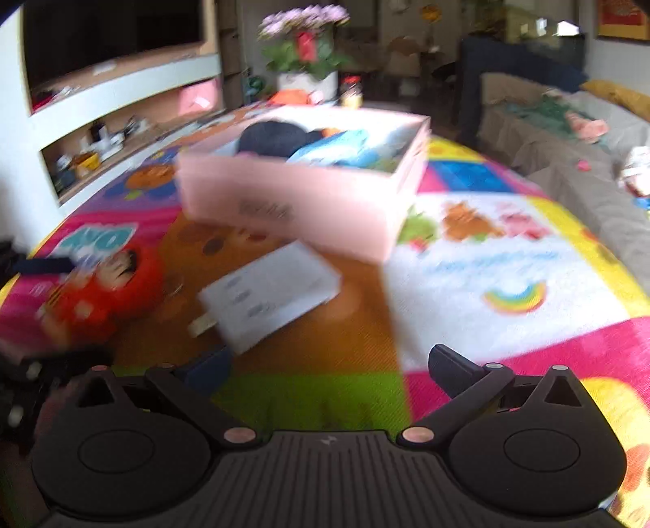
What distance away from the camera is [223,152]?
0.27 m

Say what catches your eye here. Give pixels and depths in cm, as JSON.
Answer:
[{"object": "pink box", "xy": [300, 203], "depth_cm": 21.6}, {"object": "doll", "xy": [110, 288], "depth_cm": 15.1}, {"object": "grey box", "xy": [272, 292], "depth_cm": 17.9}]

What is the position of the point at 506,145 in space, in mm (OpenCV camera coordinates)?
(823, -600, 1138)

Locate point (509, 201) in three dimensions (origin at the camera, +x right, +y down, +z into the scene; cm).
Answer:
(19.8, -8.0, 28.4)

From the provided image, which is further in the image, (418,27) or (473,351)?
(418,27)

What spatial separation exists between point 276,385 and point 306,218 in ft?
0.41

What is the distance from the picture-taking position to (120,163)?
4.663 ft

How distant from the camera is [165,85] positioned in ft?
5.21

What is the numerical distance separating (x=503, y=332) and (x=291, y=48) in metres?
1.34

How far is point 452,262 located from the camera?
8.46 inches

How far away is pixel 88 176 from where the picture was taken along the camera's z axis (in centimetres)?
125.0

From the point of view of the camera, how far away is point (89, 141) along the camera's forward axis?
1352 mm

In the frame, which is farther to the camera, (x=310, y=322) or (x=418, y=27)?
(x=418, y=27)

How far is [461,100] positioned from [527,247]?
79.76 inches

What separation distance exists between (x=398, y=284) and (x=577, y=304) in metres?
0.14

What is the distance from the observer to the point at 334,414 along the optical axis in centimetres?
13.5

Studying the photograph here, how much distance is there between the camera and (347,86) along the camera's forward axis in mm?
1116

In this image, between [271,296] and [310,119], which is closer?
[271,296]
